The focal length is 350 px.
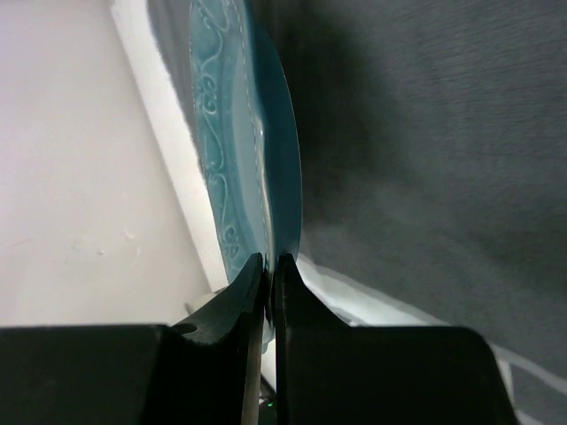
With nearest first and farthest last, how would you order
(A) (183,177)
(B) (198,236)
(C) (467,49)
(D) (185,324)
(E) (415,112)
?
(D) (185,324)
(C) (467,49)
(E) (415,112)
(A) (183,177)
(B) (198,236)

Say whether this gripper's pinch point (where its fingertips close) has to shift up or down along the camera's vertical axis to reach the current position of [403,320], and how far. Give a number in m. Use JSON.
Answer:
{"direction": "down", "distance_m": 0.040}

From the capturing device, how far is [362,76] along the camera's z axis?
0.499 feet

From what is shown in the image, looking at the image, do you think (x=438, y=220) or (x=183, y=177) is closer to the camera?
(x=438, y=220)

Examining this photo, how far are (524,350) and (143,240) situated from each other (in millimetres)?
726

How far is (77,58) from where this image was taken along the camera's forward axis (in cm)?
63.7

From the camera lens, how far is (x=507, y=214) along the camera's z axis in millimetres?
117

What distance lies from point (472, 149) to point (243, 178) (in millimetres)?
161

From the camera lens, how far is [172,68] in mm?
437

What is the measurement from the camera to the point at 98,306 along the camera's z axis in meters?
0.724

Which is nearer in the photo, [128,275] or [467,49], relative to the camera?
[467,49]

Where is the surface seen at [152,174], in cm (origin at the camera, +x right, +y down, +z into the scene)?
(-27.7, -8.4, 73.0)

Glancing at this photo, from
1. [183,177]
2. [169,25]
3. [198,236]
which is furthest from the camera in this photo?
[198,236]

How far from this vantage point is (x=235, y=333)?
0.069 metres

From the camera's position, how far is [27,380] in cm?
3.1

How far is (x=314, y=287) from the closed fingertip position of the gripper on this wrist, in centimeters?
15.0

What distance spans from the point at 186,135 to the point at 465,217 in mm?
434

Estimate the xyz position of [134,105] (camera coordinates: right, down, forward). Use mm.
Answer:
(-301, -218, 692)

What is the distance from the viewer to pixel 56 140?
644 millimetres

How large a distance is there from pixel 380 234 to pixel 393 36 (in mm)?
94

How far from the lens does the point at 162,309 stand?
786mm

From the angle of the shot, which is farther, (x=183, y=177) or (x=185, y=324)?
(x=183, y=177)

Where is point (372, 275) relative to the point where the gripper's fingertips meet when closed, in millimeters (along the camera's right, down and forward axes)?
(57, 17, 58)

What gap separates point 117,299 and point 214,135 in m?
0.620

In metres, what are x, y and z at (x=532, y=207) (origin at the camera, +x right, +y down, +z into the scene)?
(0.078, -0.002, 0.109)

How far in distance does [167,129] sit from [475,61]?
560 millimetres

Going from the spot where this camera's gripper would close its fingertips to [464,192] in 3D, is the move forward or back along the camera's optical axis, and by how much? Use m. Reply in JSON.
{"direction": "back", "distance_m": 0.021}
